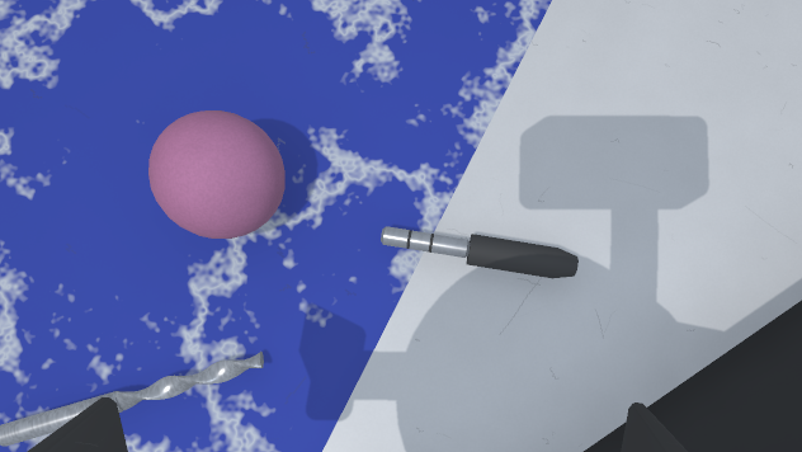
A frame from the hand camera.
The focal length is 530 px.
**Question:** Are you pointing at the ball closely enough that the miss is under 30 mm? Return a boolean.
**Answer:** false

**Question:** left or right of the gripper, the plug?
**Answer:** right

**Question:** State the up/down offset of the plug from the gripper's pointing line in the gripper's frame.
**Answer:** up by 11 mm

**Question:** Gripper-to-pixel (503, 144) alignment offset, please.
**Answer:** right by 38 mm, then up by 42 mm

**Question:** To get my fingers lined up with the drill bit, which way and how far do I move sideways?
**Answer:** left by 88 mm

